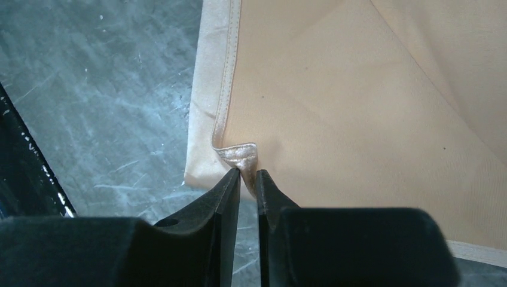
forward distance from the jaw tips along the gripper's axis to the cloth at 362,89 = 5.3cm
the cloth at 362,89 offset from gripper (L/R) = right: 7.3cm
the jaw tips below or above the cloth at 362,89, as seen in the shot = below
